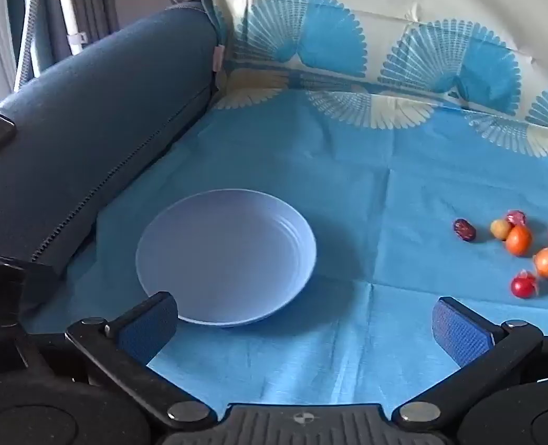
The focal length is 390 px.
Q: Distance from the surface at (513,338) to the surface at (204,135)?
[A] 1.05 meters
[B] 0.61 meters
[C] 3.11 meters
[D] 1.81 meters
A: [B] 0.61 meters
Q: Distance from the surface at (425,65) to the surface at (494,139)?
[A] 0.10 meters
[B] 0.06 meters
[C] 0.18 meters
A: [C] 0.18 meters
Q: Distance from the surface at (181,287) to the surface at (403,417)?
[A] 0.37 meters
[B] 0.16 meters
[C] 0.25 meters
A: [A] 0.37 meters
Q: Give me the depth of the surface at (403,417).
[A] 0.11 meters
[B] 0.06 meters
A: [B] 0.06 meters
